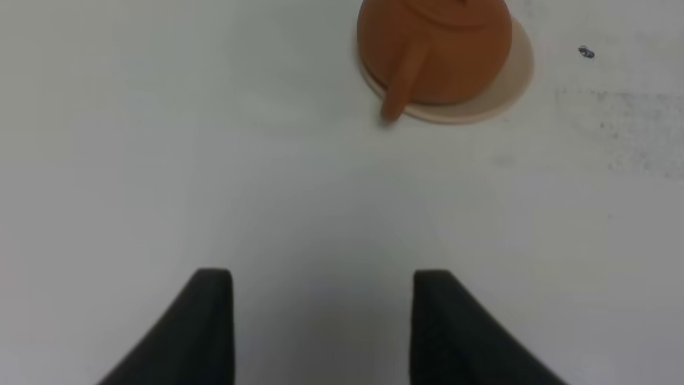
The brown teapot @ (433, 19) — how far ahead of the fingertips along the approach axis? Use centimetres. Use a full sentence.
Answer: The forward offset of the brown teapot @ (433, 19) from the gripper's fingertips along the approach axis is 26.9 cm.
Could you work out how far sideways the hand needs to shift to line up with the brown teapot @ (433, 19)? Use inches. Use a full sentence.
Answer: Measured left/right from the fingertips, the brown teapot @ (433, 19) sits 2.6 in to the right.
